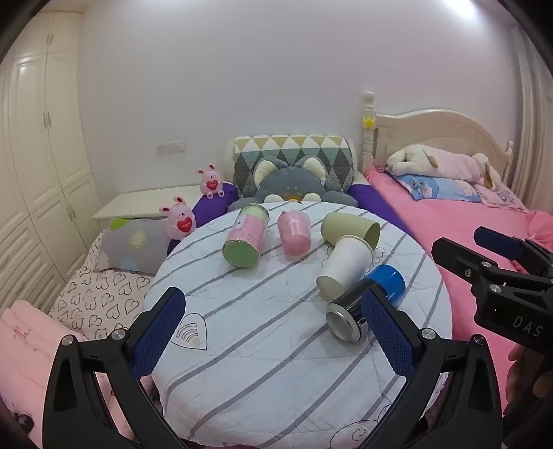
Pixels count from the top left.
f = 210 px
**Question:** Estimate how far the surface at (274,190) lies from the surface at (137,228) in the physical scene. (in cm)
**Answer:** The surface at (137,228) and the surface at (274,190) are 76.8 centimeters apart.

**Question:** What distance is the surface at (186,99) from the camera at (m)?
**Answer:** From the viewpoint of this photo, the surface at (186,99) is 1.087 meters away.

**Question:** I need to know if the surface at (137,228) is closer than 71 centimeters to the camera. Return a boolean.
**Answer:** false

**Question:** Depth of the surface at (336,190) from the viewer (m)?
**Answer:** In camera coordinates, the surface at (336,190) has a depth of 1.093 meters.

